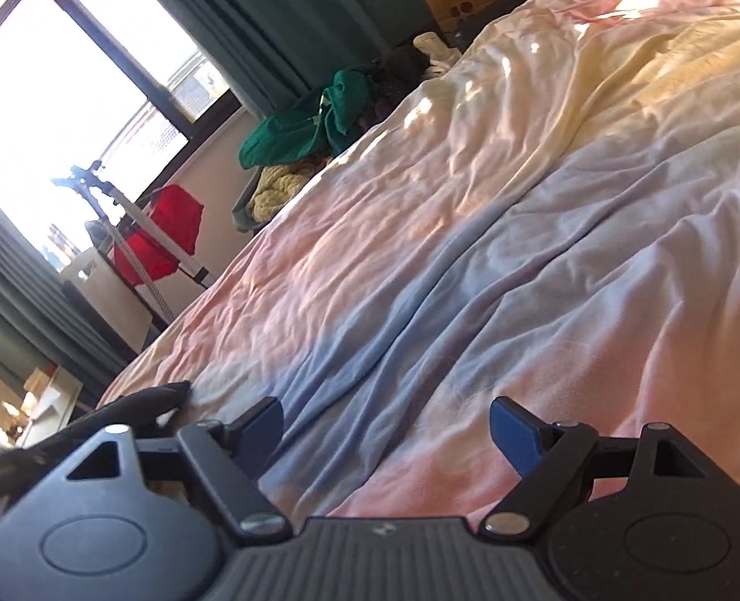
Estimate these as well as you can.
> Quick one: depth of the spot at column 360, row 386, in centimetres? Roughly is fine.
~31 cm
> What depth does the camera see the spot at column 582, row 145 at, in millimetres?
~333 mm
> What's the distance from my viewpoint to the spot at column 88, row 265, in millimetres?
~1118 mm
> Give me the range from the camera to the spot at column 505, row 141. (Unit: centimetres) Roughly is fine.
~42 cm
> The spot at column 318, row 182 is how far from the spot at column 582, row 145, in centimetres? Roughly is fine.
~43 cm
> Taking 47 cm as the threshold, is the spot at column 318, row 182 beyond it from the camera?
yes
